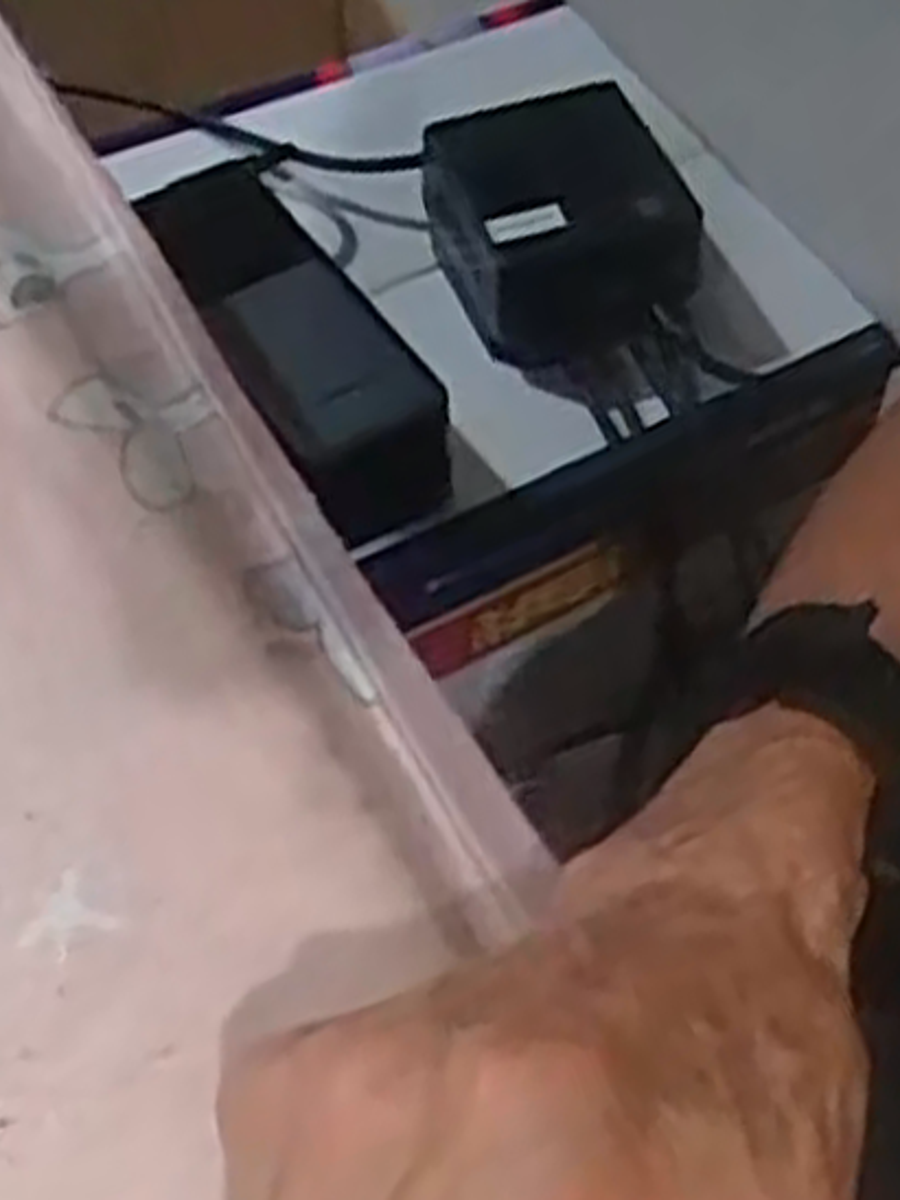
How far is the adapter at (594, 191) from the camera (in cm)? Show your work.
Opposite edges: (438, 262), (696, 200)
True size ≈ 9.2 cm
Apparent size = √((696 - 438)² + (262 - 200)²) = 265 px
Focal length ≈ 1660 px
Depth = focal length · true size / apparent size = 1660 · 9.2 / 265 = 57.6 cm
